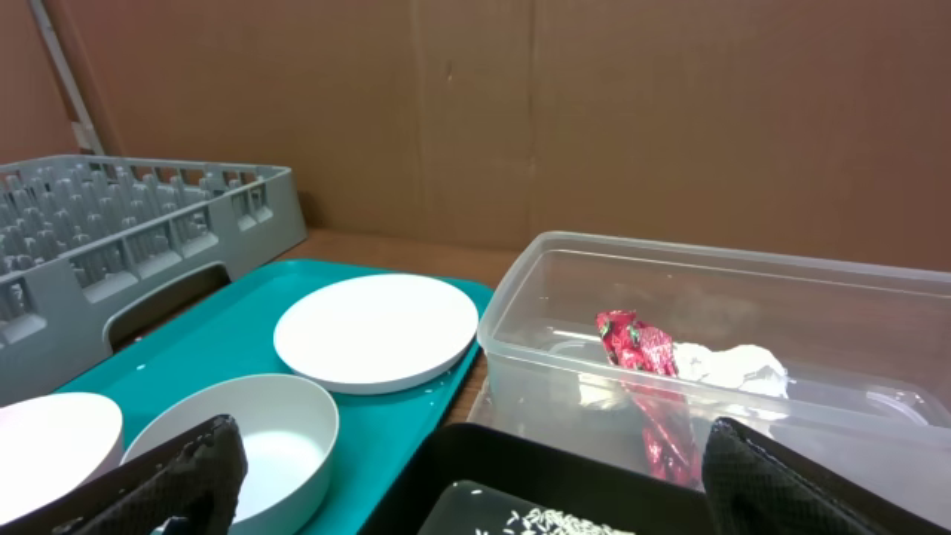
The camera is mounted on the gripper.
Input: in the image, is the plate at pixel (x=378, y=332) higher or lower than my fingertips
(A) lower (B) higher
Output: B
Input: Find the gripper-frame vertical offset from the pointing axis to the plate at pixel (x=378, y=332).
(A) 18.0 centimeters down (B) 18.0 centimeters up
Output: A
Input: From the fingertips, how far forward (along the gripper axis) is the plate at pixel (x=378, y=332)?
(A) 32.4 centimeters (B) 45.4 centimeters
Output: A
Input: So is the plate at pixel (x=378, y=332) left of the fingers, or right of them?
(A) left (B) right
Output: A
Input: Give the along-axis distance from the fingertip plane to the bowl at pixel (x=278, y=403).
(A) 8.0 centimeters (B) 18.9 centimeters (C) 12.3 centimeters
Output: B
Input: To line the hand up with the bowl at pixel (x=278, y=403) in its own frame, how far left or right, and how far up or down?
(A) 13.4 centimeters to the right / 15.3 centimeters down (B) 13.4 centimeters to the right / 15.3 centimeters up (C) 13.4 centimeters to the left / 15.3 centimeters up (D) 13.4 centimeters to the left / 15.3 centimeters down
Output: D
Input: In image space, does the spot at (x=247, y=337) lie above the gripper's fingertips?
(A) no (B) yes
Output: B
